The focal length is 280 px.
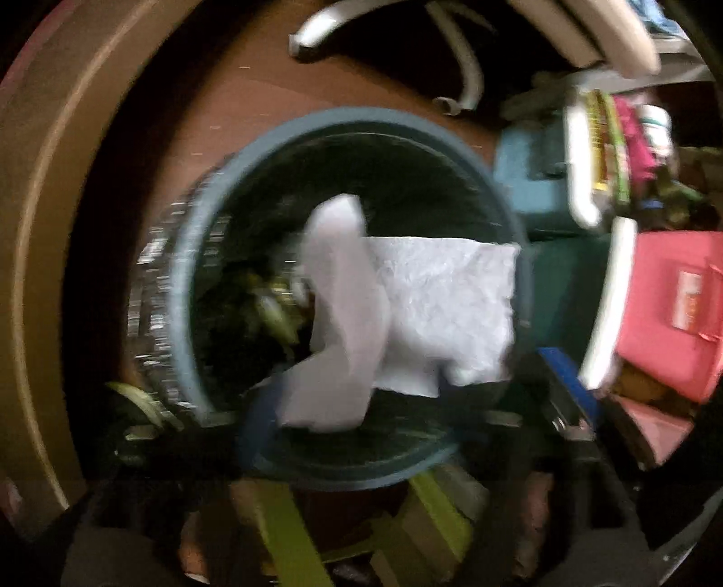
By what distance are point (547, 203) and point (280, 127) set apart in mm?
504

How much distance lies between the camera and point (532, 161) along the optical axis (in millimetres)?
448

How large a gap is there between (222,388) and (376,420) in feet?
0.492

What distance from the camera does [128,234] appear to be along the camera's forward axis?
0.317 meters

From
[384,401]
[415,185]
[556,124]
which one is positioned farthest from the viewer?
[556,124]

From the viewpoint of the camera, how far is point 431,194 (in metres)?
0.227

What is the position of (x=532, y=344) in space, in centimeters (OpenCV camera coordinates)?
(33.0, 9.5, 45.1)

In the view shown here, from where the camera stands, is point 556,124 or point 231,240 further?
point 556,124

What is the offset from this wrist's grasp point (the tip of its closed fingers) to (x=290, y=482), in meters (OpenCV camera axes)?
(-0.047, 0.095, 0.024)

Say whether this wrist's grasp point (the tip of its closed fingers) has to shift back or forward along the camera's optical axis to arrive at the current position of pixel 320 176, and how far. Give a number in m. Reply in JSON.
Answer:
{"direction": "forward", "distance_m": 0.062}

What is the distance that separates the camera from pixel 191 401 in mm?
121

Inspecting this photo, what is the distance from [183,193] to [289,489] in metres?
0.487

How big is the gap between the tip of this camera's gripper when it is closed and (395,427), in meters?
0.140

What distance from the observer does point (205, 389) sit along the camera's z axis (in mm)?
128

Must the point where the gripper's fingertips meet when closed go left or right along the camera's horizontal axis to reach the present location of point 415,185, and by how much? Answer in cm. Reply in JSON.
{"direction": "right", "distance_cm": 4.8}

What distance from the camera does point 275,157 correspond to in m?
0.132

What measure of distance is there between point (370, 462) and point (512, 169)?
61.4cm

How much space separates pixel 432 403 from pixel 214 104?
529 millimetres

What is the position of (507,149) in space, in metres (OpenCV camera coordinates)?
(0.349, -0.343, 0.524)

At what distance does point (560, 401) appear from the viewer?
9.8cm

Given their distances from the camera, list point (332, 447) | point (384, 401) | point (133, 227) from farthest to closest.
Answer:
point (133, 227) → point (384, 401) → point (332, 447)

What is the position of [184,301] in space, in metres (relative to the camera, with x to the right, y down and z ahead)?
(-0.085, 0.004, 0.116)

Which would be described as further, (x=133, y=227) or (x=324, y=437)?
(x=133, y=227)

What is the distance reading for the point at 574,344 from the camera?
35.4 cm

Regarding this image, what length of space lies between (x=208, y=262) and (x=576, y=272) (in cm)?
53.5

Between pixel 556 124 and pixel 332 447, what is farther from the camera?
pixel 556 124

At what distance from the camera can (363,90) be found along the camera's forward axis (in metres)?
0.420
